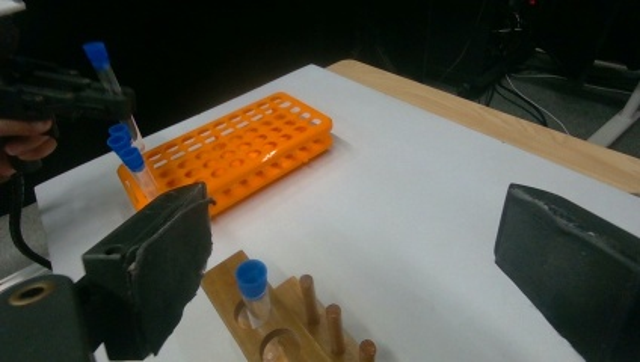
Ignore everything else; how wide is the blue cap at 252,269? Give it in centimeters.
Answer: That'd be about 1.5 cm.
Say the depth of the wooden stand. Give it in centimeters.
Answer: It's roughly 18.2 cm from the lens.
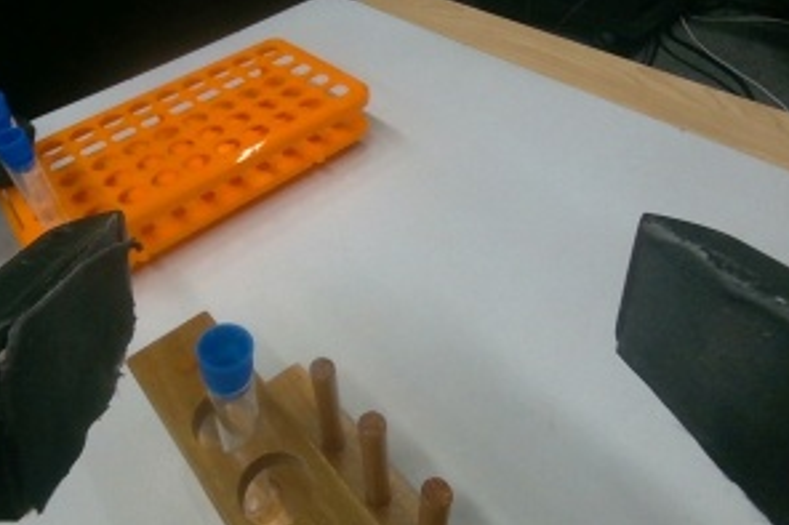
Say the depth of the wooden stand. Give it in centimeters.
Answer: It's roughly 17.8 cm from the lens.
